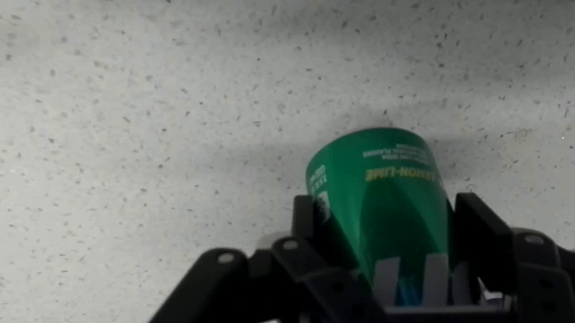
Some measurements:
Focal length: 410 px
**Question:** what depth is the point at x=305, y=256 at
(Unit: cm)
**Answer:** 11.3

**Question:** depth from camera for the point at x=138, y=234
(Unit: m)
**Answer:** 0.252

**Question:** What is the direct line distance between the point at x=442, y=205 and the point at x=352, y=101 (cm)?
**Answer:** 7.7

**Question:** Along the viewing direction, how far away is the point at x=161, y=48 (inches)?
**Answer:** 7.2

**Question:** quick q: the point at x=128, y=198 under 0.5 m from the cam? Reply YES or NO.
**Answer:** YES.

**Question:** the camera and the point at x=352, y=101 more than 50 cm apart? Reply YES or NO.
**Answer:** NO.

